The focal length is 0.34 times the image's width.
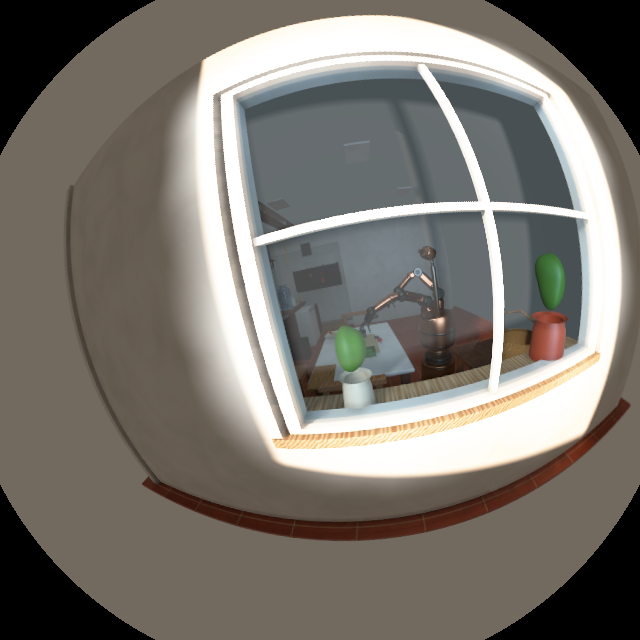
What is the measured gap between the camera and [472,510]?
0.777 m

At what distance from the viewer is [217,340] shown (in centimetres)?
79.8

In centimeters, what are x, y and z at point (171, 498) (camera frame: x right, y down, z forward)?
(-140.5, 168.9, 120.1)

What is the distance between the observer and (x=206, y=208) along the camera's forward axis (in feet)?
2.221

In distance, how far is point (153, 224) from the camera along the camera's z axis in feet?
2.374

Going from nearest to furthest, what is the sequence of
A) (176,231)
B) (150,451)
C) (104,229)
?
(176,231) < (104,229) < (150,451)

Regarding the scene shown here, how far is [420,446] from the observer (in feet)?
2.586

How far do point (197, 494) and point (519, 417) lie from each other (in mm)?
2410

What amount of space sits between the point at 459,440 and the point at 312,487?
0.805m

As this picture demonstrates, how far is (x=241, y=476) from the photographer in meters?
1.021

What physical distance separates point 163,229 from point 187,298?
0.345 metres

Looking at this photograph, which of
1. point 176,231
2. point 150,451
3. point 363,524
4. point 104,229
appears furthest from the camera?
point 150,451

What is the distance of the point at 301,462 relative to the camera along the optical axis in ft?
2.955

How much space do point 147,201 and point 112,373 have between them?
1.239 meters

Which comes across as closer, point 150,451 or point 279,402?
point 279,402

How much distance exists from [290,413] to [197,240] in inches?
31.72

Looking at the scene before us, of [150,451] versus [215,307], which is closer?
[215,307]

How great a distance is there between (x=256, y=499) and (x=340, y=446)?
896 mm

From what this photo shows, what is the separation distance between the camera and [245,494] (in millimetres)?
1085

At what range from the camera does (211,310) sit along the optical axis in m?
0.770

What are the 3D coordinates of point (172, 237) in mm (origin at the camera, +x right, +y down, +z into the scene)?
(-624, -349, 724)

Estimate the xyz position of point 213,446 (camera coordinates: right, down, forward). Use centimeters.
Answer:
(-60.4, 71.8, 98.2)

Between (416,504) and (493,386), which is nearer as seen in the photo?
(493,386)
